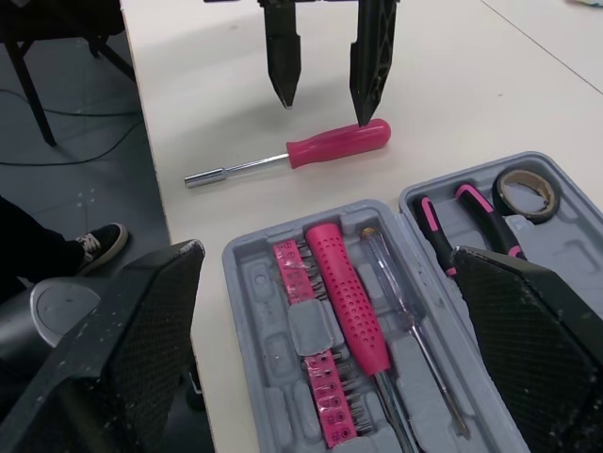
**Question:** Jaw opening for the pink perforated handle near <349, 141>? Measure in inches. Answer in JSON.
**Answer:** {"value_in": 0.9}

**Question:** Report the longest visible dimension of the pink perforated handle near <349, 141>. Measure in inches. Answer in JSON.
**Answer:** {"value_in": 3.4}

